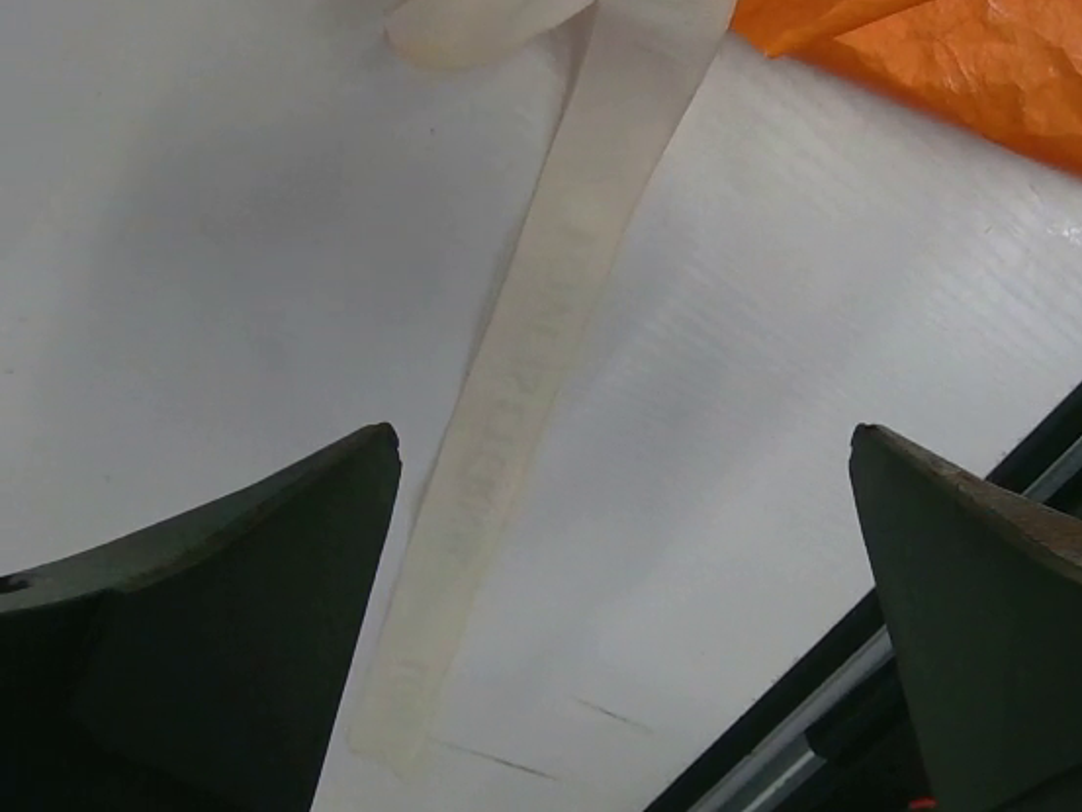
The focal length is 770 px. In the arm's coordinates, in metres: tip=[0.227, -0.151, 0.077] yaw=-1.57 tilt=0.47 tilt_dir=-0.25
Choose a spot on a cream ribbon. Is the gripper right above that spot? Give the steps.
Cream ribbon: at (568, 265)
Going straight down, the gripper lands at: (599, 323)
Offset right in the image ≈ -0.008 m
Offset up in the image ≈ 0.017 m
Image right, in the arm's axes = (cos(yaw), sin(yaw)) = (cos(-1.57), sin(-1.57)) = (0.001, -1.000)
Image up, in the arm's axes = (-sin(yaw), cos(yaw)) = (1.000, 0.001)
Move = offset right × image right + offset up × image up = -0.008 × (0.001, -1.000) + 0.017 × (1.000, 0.001) = (0.017, 0.008) m
Target = tip + move = (0.227, -0.151) + (0.017, 0.008) = (0.244, -0.143) m
Length of the move = √(0.017² + 0.008²) = 0.019 m
Lined up (within 0.02 m)? 0.019 < 0.02, so yes
